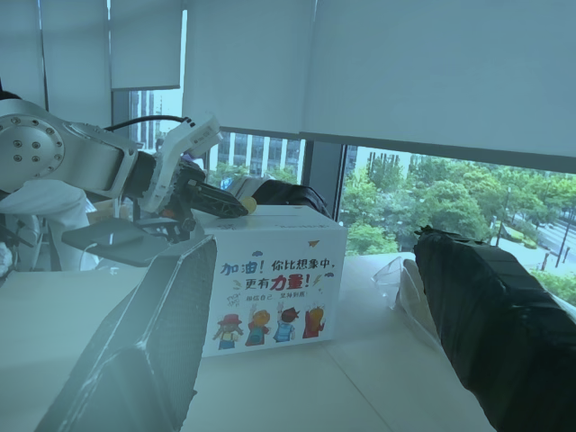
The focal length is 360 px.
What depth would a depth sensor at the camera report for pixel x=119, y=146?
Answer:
328 mm
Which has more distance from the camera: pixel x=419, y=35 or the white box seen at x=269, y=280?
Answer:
Pixel x=419, y=35
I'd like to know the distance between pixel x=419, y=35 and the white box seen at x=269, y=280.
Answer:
672 mm
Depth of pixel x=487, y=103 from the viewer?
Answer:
662 mm
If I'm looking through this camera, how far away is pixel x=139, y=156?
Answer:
346 mm
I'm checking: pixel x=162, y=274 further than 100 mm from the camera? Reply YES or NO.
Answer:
NO
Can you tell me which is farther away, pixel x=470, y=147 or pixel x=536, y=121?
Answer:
Pixel x=470, y=147
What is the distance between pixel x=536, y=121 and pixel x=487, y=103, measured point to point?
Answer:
93 mm
